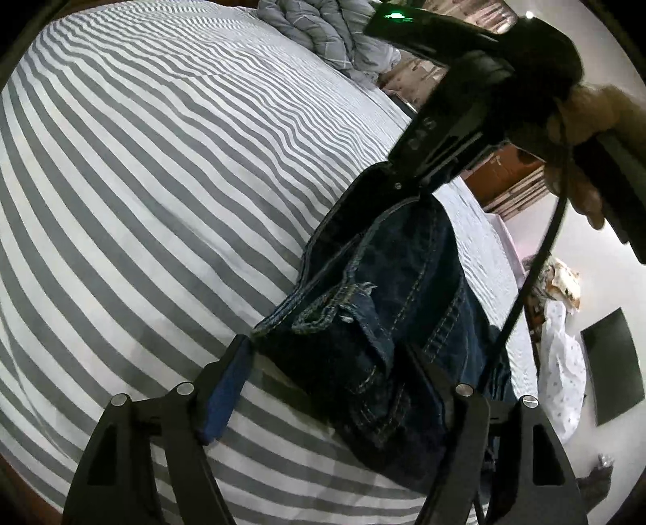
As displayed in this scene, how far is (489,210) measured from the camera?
9.769 feet

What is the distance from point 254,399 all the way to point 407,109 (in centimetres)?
320.0

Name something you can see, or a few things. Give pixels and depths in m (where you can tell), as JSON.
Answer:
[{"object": "dark denim pants", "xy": [404, 307]}, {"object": "striped bedsheet", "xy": [170, 194], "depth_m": 0.105}, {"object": "cable", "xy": [537, 258]}]

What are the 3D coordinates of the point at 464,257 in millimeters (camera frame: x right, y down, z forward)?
(247, -27, 389)

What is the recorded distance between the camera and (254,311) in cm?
11.1

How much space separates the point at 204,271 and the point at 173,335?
0.107 ft

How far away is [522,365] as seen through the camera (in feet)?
1.60

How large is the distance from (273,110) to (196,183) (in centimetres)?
13.9

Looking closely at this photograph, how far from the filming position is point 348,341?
0.299ft

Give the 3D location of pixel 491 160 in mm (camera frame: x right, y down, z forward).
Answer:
(2315, -1548, 2606)

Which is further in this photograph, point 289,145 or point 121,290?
point 289,145

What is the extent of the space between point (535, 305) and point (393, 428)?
238.1cm

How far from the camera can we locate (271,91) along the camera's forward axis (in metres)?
0.22

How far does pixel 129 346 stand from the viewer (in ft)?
0.23

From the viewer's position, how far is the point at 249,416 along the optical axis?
8.8cm

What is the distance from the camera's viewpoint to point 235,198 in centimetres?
13.0

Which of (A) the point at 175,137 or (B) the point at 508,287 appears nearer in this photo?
(A) the point at 175,137

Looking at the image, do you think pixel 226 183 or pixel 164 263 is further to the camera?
pixel 226 183
